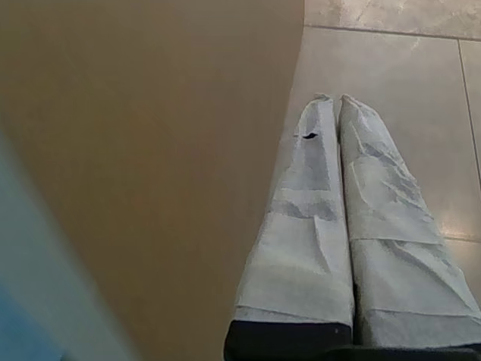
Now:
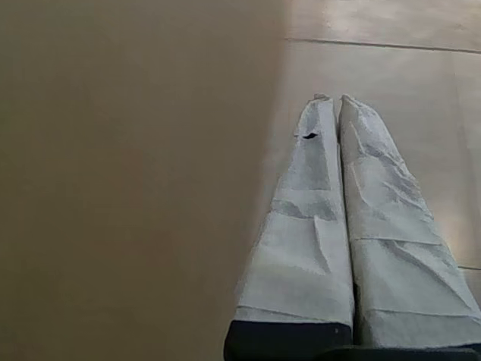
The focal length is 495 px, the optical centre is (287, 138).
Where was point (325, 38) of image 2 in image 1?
[340, 25]
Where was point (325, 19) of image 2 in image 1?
[341, 7]
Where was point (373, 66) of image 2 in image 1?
[387, 53]
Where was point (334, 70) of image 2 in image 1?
[349, 55]
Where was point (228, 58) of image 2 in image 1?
[255, 28]
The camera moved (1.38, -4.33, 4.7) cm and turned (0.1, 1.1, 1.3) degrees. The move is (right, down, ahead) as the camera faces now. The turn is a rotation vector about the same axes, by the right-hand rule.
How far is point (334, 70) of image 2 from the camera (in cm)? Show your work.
In image 1: (349, 55)
Lens distortion: small
With the camera's turn undone = (349, 55) rotated by (-0.1, -1.1, -1.3) degrees = (337, 55)
Shift in y = 55 - 70 = -15 px
Pixels from centre = 55 - 138 = -83 px
Depth = (focal length * move down - pixels from centre * move ahead) / shift = (495 * (-4.33) - (-83) * 4.7) / (-15) = (-2143.35 - (-390.1)) / (-15) = -1753.25 / (-15) = 116.9 cm
